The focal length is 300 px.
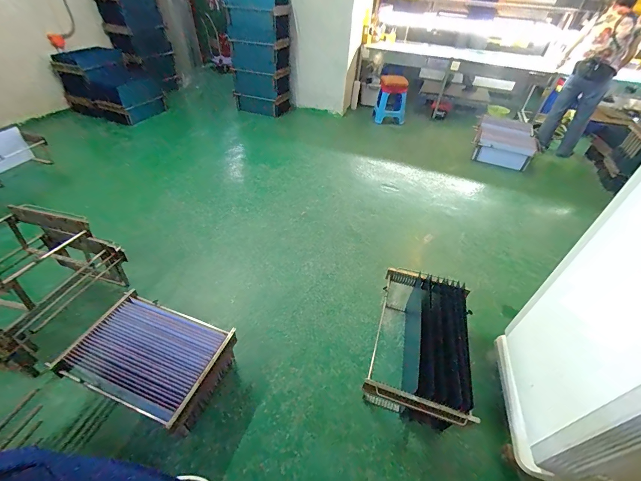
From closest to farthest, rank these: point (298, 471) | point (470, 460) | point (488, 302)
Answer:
point (298, 471) → point (470, 460) → point (488, 302)

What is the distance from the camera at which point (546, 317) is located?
4.020 ft

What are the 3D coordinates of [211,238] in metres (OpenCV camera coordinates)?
(-0.800, -0.011, 2.181)

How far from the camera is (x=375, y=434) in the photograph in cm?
129.9

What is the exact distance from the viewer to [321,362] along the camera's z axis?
1501 millimetres

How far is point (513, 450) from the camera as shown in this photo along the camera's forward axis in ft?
4.112

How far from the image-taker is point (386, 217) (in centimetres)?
246.5

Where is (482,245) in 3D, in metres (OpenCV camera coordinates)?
(1.325, 0.040, 2.445)

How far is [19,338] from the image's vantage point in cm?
125.6

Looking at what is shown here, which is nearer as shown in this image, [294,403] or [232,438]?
[232,438]

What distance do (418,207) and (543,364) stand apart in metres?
1.677

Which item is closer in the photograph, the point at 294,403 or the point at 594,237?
the point at 594,237

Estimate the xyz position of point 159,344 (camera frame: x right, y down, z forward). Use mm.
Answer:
(-705, 452, 1305)

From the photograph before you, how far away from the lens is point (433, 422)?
52.46 inches

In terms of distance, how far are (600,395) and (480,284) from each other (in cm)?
115.7

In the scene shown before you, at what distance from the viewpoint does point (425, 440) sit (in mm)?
1300

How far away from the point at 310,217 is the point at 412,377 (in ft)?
4.577

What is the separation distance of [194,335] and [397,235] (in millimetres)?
1588

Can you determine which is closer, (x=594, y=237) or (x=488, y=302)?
(x=594, y=237)

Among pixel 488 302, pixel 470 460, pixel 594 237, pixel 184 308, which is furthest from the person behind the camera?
pixel 488 302

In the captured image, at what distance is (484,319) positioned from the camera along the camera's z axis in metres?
1.846

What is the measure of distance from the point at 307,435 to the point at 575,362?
104.9 centimetres

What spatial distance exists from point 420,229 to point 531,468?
1593 mm
